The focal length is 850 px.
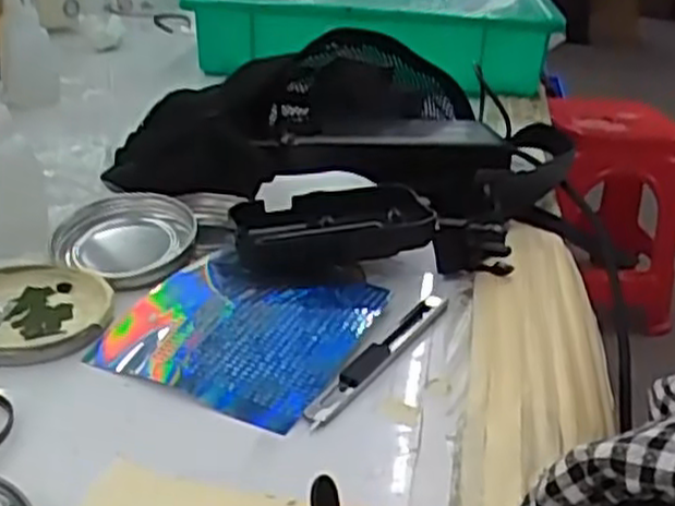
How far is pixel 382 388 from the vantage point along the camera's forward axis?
381 mm

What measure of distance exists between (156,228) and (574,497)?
0.312 metres

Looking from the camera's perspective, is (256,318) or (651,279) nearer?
(256,318)

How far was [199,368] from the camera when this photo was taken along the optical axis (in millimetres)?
377

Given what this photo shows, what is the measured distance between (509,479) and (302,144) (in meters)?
0.299

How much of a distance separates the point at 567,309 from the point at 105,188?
0.282 m

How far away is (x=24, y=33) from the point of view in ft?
2.385

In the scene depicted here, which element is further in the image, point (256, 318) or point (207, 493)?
point (256, 318)

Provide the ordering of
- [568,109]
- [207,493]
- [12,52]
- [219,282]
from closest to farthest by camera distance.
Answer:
1. [207,493]
2. [219,282]
3. [12,52]
4. [568,109]

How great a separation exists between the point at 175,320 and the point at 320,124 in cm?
21.0

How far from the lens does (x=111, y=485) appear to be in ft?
1.024

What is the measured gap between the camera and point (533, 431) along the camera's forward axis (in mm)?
353

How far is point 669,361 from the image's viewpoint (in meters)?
2.114

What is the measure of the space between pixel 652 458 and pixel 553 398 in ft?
0.444

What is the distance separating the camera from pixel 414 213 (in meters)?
0.493

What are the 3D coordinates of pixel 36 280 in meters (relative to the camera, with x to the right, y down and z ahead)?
(-0.156, 0.014, 0.438)

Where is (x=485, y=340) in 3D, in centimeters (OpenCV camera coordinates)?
(7.1, 4.2, 40.9)

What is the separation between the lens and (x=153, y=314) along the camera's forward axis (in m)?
0.410

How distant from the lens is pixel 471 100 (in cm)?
83.2

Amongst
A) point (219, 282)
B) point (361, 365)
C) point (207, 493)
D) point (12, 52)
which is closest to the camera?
point (207, 493)

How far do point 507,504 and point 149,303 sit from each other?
0.198m

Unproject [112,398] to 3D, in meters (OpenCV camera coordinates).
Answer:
(-0.096, 0.063, 0.363)
